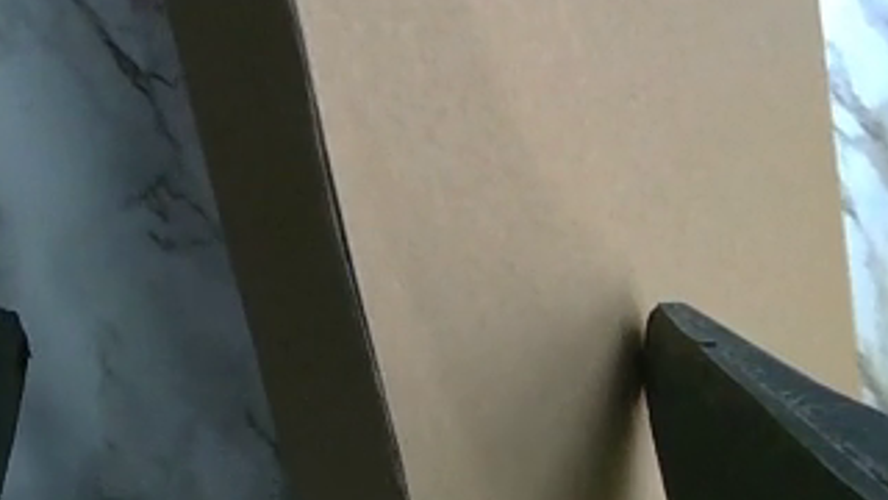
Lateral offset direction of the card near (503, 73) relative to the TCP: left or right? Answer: Right
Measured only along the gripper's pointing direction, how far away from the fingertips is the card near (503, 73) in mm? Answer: 16 mm
